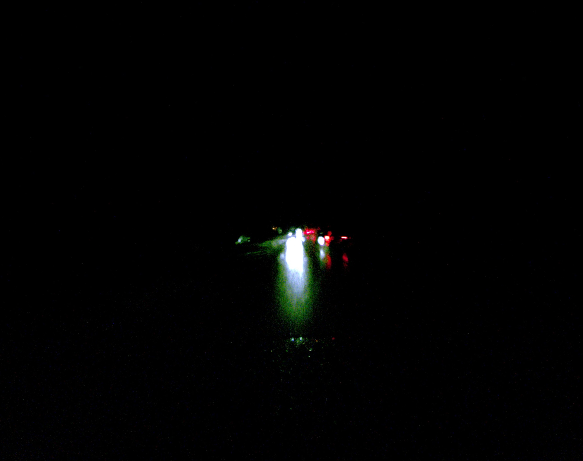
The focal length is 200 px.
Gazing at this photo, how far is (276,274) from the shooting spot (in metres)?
8.04

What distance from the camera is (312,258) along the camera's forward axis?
11.9 metres

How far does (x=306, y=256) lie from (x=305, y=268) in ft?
13.4

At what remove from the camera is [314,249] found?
17127mm

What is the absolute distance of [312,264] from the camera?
984 centimetres

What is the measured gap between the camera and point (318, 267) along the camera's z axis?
920 cm

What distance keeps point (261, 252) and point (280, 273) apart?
857cm

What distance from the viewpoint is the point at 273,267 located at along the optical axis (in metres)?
9.35

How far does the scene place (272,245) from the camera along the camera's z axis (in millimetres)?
23581

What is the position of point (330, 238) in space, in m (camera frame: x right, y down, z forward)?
(2.68, 0.42, 14.30)

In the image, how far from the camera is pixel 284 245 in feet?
75.0

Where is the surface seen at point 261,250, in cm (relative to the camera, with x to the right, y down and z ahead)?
(-275, 157, 1807)

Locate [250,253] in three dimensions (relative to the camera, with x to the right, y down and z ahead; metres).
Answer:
(-3.39, 1.68, 16.37)

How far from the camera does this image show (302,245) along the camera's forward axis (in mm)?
20951
